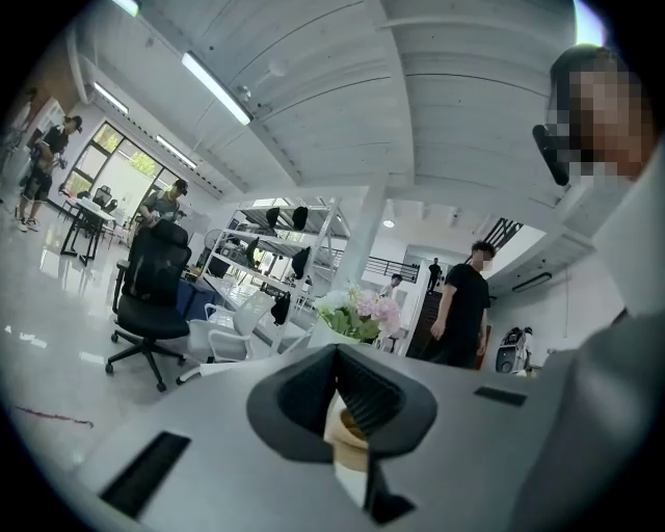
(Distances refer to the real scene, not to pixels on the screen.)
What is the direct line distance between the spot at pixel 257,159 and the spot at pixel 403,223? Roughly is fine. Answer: Approximately 6.0 m
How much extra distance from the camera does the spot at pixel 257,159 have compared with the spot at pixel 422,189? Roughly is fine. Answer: Approximately 0.8 m
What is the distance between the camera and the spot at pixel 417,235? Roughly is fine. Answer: Approximately 6.1 m
